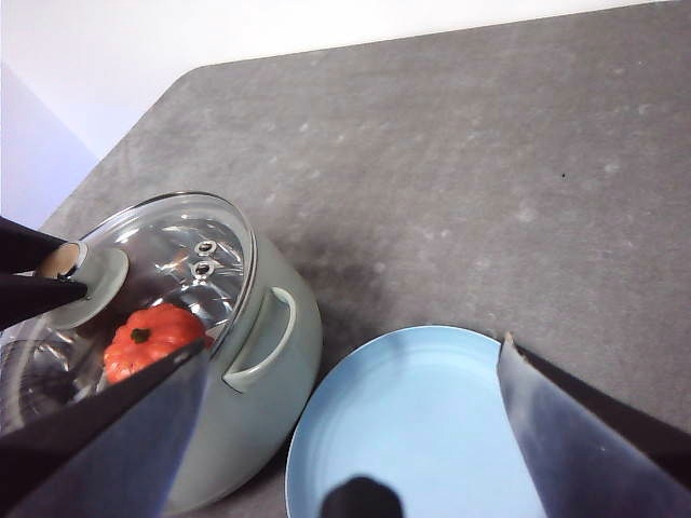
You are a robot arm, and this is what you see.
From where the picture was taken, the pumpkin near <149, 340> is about 38.7 cm away.
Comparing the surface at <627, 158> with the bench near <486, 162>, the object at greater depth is the bench near <486, 162>.
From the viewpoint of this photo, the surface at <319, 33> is 81.6 cm away.
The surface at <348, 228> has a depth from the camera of 53.2 cm.
